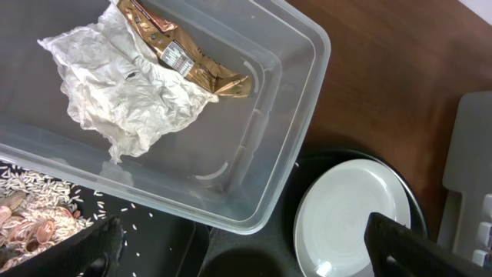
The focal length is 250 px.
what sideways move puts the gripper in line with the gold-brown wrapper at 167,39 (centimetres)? 7.6 left
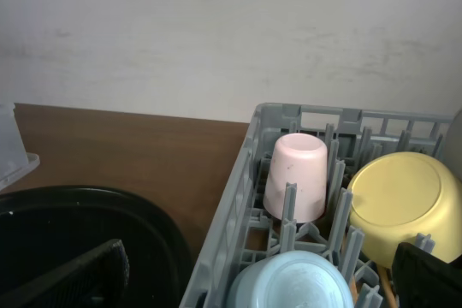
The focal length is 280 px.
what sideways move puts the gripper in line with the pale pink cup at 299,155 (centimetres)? 4.2 right
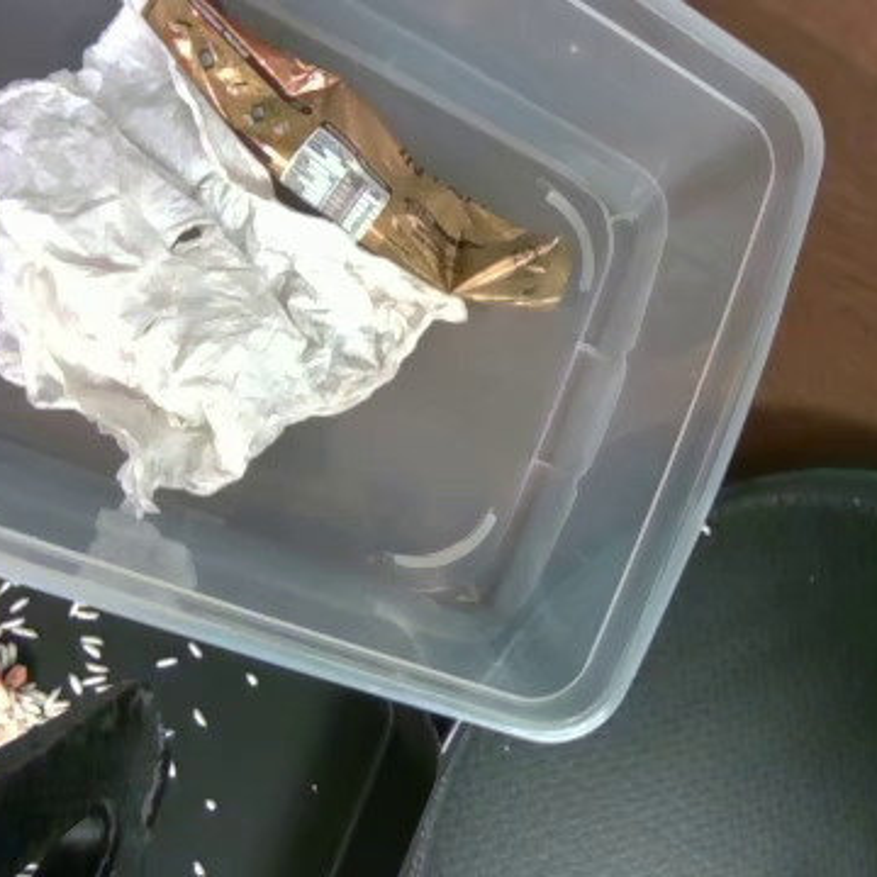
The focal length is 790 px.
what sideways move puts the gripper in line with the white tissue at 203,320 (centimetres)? 10.0 left
